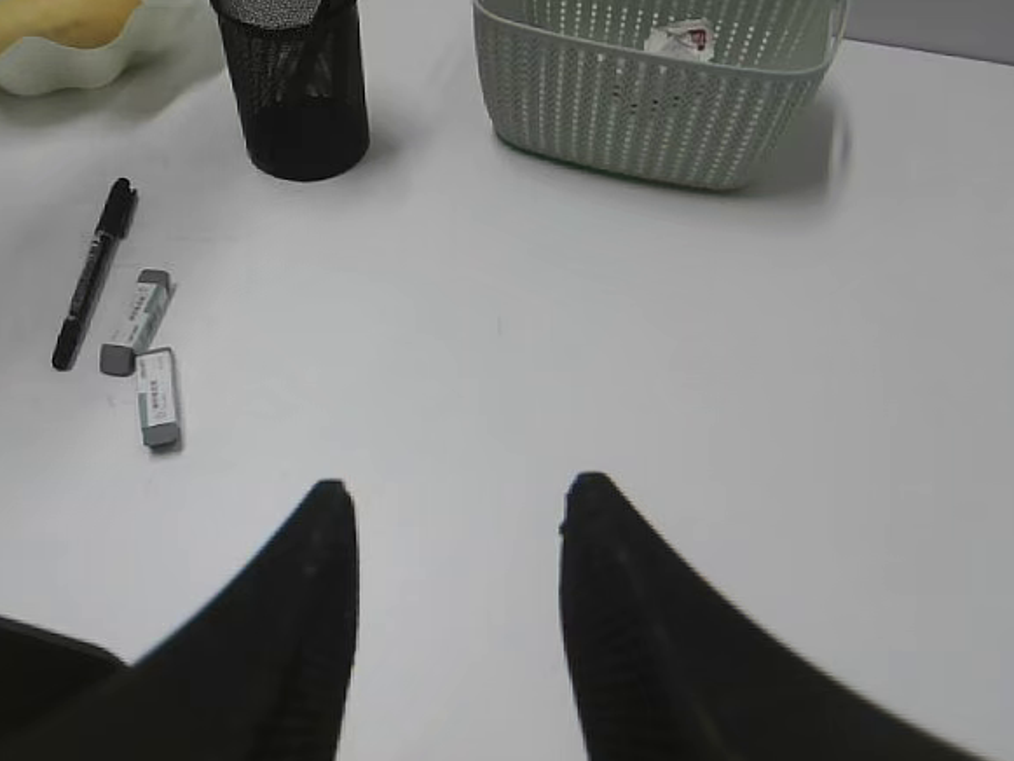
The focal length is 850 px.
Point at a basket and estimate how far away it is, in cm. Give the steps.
Location: (644, 103)
Opposite edges: (480, 86), (819, 86)
Size in pixels = 819 - 480 = 339 px
Actual size: about 18.5 cm
Depth = focal length * actual size / size in pixels = 850 * 18.5 / 339 = 46.4 cm
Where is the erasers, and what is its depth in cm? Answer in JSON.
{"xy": [161, 398], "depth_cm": 39.6}
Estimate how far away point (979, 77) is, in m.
0.586
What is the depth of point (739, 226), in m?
0.490
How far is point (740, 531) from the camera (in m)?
0.367
